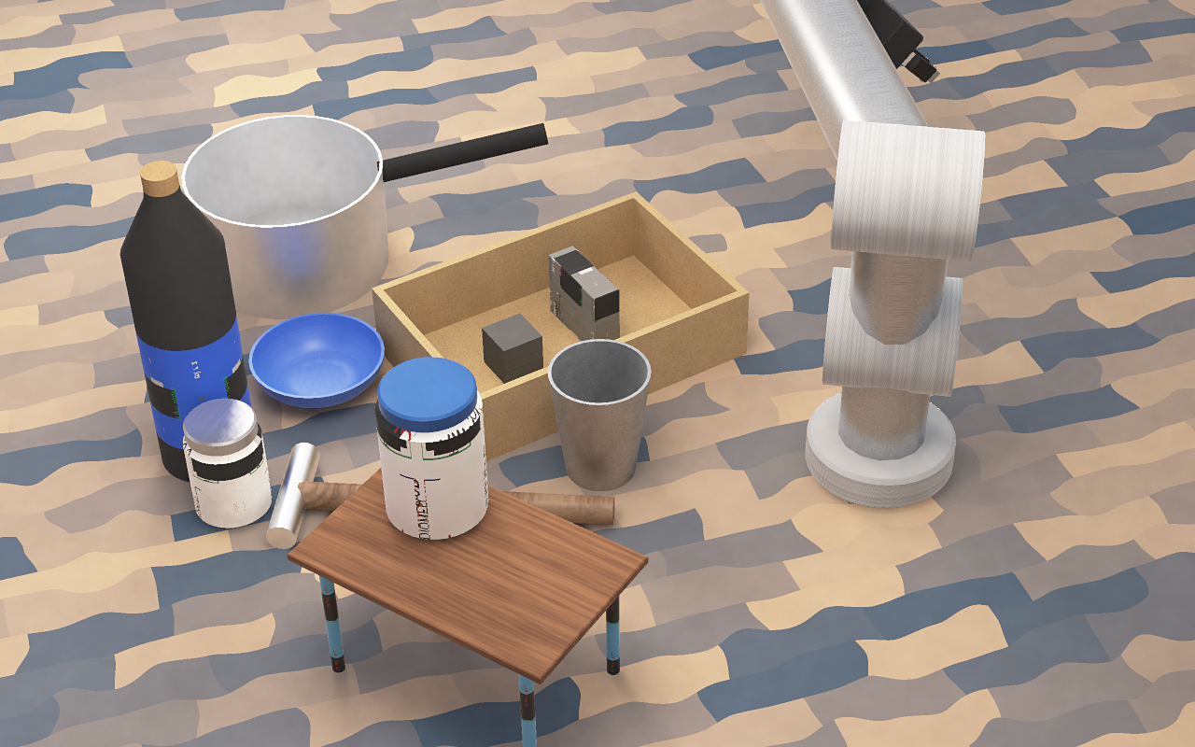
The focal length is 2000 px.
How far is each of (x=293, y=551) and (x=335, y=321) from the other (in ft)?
1.417

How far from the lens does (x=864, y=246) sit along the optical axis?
1571mm

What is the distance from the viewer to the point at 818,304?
2.009 m

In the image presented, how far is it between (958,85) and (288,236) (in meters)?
0.841

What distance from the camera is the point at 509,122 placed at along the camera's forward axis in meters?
2.275

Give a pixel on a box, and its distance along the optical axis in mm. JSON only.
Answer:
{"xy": [583, 297], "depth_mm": 1922}

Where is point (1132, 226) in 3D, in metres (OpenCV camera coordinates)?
(0.563, -0.155, 2.105)

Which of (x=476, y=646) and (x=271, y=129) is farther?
(x=271, y=129)

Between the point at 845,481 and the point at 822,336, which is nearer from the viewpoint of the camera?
the point at 845,481

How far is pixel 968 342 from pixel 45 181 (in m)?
1.013

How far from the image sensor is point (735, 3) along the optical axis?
2.478 metres

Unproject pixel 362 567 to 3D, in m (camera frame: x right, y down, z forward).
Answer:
(-0.182, 0.150, 1.549)

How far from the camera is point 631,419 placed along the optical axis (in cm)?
174.9

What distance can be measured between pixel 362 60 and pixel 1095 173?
0.861 metres

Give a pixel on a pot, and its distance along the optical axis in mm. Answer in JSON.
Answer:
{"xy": [305, 188], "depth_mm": 2132}

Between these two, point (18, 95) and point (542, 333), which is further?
point (18, 95)

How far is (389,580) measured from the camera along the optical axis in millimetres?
1538

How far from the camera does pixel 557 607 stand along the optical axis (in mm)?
1514

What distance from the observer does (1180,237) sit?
2.089m
